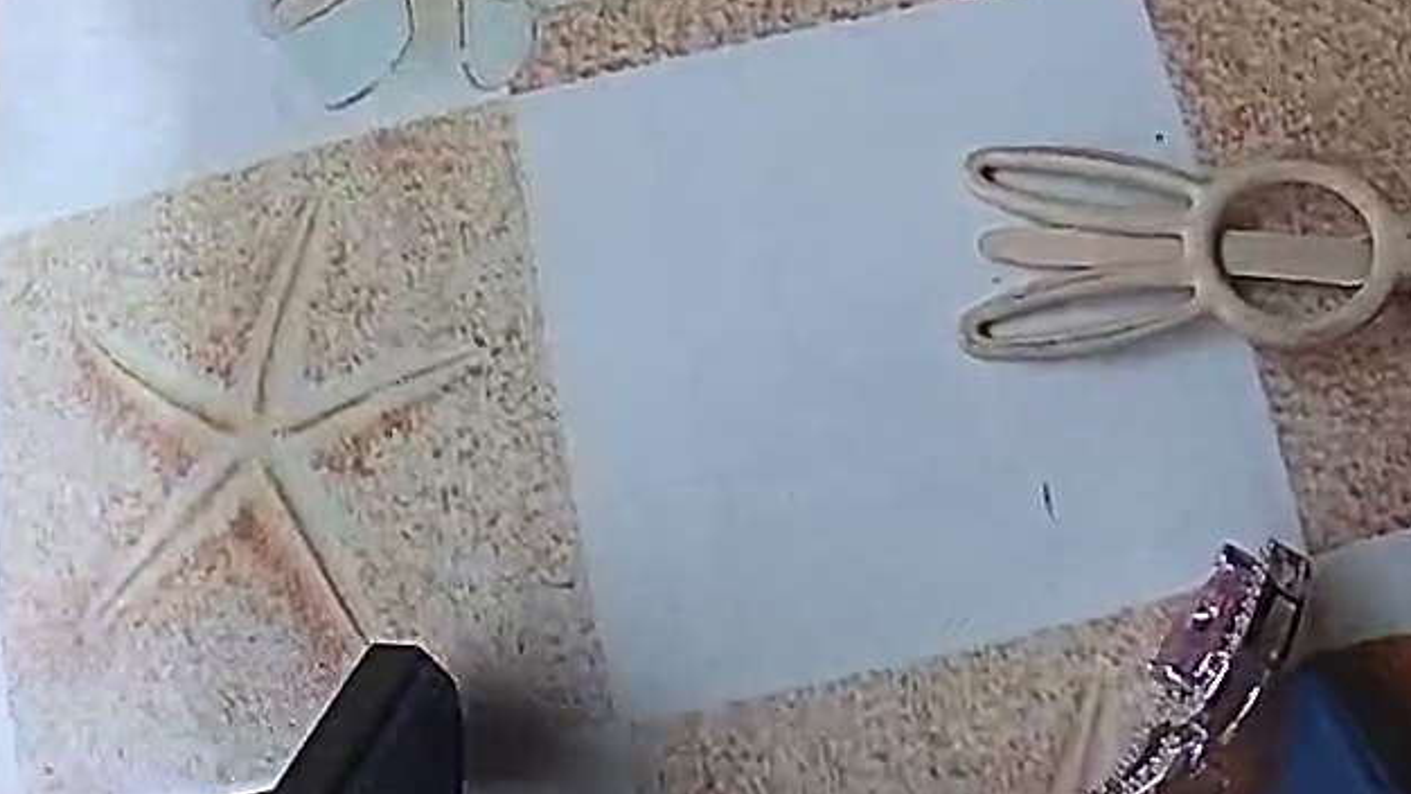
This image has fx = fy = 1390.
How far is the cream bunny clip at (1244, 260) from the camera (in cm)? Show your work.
Physical size ≈ 1.8 cm
Opposite edges: (1244, 156), (1244, 339)
Size in pixels = 339 − 156 = 183 px
Distance from the camera = focal length × physical size ÷ size in pixels = 1390 × 1.8 ÷ 183 = 13.7 cm
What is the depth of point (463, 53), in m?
0.141
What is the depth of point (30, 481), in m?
0.129
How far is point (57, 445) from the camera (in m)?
0.130
